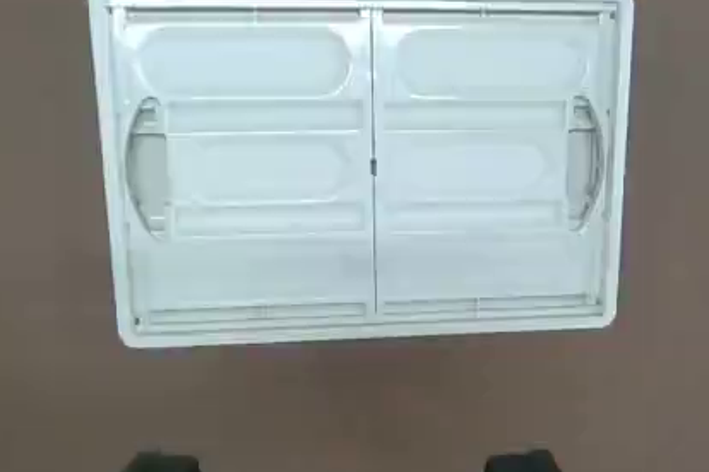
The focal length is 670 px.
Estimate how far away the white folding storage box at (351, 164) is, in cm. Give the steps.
Physical size ≈ 41.7 cm
Edge pixels: (105, 164), (624, 164)
Size in the image = 624 − 105 = 519 px
Depth = focal length × physical size / size in the image = 670 × 41.7 / 519 = 53.8 cm
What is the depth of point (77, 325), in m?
0.562
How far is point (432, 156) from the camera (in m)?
0.540
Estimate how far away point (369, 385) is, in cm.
60.4
